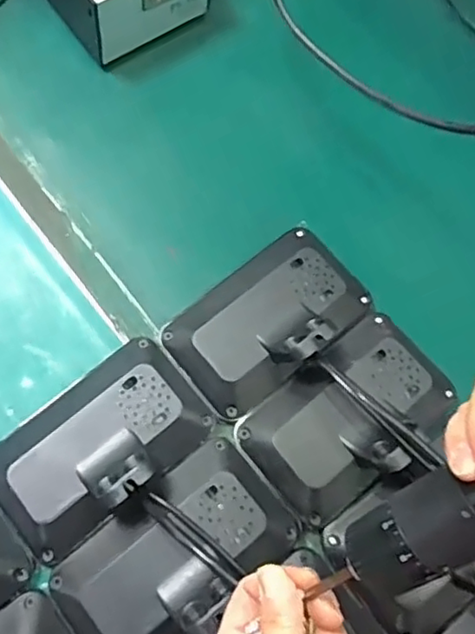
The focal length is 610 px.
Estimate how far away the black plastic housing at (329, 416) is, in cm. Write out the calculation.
Edges: (265, 475), (424, 356)
Real span ≈ 14.4 cm
Span in pixels = √((424 - 265)² + (475 - 356)²) = 199 px
Distance = focal length × real span / span in pixels = 610 × 14.4 / 199 = 44.1 cm
